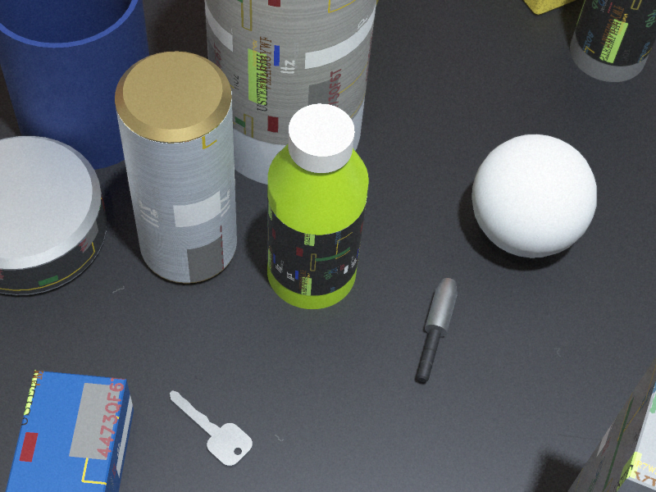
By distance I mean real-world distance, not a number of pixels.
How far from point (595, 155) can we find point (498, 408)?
0.18m

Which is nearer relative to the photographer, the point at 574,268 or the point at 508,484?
the point at 508,484

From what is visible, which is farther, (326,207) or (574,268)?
(574,268)

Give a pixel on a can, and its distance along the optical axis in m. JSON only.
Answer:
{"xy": [179, 163], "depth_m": 0.525}

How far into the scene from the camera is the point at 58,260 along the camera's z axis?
59.4 cm

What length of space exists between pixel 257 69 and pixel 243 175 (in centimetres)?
9.9

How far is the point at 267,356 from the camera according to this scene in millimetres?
602

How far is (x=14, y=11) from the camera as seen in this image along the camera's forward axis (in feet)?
2.06

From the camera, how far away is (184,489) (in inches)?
22.14

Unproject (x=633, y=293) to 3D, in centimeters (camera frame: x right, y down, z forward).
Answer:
(16.8, 2.6, 63.3)

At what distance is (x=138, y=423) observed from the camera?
1.900ft

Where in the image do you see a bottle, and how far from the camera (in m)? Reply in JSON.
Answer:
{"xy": [316, 209], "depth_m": 0.540}

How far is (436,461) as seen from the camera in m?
0.58

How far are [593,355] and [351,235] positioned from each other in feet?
0.49

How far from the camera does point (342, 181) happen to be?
53.6cm

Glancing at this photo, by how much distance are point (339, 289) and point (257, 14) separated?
6.04 inches

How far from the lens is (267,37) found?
554 mm

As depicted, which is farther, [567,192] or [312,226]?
[567,192]

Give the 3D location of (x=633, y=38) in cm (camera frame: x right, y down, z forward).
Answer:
(18.0, -12.3, 67.9)
